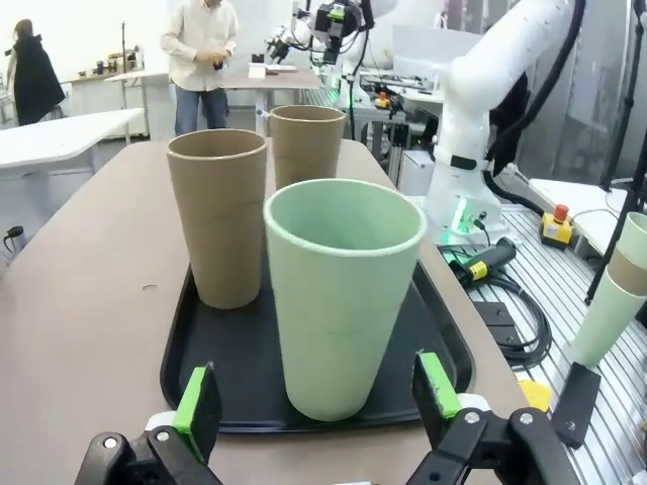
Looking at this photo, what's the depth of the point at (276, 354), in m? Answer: 0.306
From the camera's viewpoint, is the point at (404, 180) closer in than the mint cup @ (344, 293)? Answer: Nope.
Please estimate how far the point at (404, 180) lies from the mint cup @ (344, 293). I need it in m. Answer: 2.104
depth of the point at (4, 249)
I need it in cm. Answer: 108.7
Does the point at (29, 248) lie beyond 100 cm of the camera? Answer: Nope.
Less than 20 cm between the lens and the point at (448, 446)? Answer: Yep.
